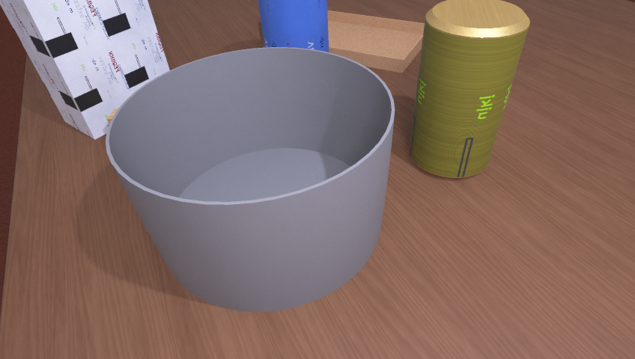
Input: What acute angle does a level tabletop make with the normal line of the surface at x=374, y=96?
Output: ~0 deg
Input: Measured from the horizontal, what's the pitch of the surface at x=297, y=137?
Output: ~87 deg
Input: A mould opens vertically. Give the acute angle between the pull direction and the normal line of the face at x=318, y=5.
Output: ~90 deg
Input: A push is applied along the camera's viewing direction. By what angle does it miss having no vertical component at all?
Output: ~41 deg
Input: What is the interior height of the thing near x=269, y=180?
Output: ~93 mm
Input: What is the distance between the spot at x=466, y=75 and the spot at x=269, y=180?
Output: ~168 mm
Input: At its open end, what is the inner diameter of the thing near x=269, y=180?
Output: ~165 mm
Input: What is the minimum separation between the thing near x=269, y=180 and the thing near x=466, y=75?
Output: ~42 mm
